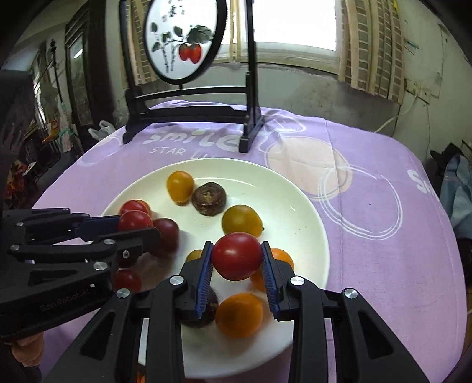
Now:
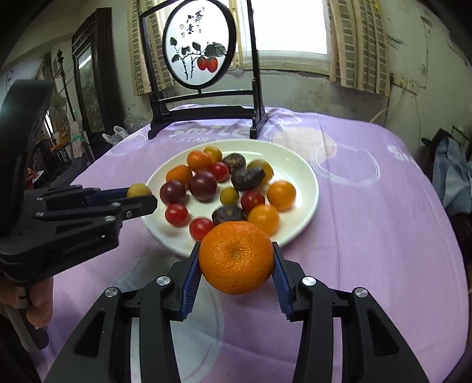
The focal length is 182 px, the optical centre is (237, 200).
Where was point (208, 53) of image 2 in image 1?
[191, 39]
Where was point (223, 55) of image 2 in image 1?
[208, 41]
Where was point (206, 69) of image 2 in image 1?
[188, 60]
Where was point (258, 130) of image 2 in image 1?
[251, 140]
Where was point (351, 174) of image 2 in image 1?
[369, 219]
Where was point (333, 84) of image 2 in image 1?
[341, 84]
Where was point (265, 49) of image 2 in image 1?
[267, 41]
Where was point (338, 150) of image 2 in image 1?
[353, 177]
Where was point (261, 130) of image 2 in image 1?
[255, 140]
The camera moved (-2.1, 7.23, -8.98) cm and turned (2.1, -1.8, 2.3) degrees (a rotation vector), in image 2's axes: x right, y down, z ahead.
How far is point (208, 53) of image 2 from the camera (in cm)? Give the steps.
Match in image 1: (191, 39)
Lens distortion: too large to triangulate
Depth by eye ≈ 34.7 cm
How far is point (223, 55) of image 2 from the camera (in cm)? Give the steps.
Match in image 1: (208, 41)
Lens distortion: too large to triangulate
Depth by eye ≈ 33.0 cm
